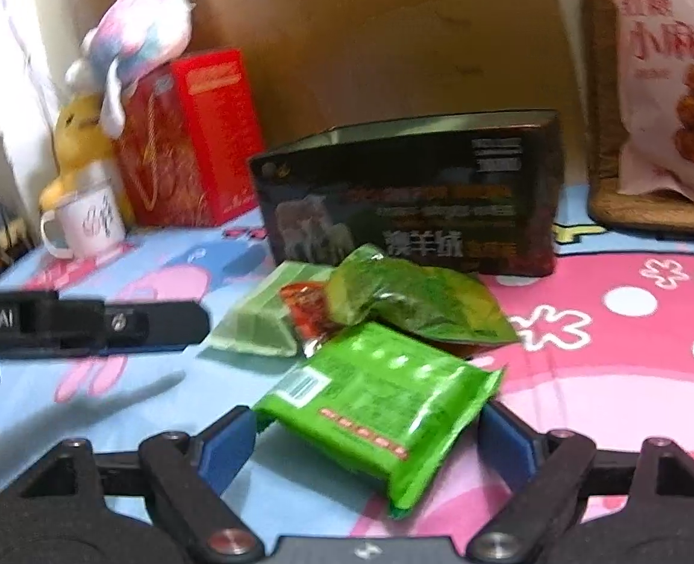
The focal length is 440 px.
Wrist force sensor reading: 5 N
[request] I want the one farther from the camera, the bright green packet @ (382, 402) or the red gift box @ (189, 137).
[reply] The red gift box.
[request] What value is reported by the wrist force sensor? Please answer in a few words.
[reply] 5 N
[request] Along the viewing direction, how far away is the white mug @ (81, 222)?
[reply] Approximately 471 millimeters.
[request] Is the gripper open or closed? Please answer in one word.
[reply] Open
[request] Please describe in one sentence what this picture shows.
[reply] The picture shows a robotic gripper over a colourful patterned cloth, with several small packets in front of a dark box and a mug, soft toys and a red box in the background.
